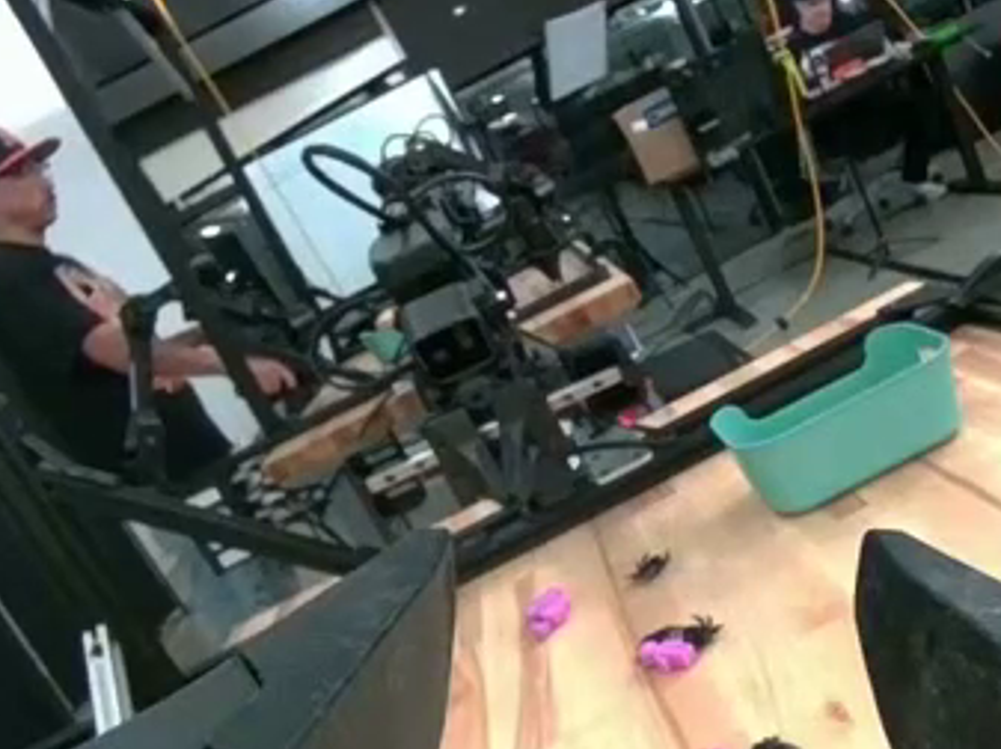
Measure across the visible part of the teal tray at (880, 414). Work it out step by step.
Physical size ≈ 14.2 cm
Edges: (744, 471), (950, 364)
Size in pixels = sqrt((950 - 744)^2 + (471 - 364)^2) = 232 px
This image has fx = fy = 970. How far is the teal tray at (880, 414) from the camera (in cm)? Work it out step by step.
Distance = focal length * physical size / size in pixels = 970 * 14.2 / 232 = 59.4 cm
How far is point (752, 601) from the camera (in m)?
0.55
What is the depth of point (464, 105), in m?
4.11
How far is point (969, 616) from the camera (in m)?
0.08
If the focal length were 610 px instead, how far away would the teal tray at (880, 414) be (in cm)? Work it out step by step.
Distance = focal length * physical size / size in pixels = 610 * 14.2 / 232 = 37.3 cm
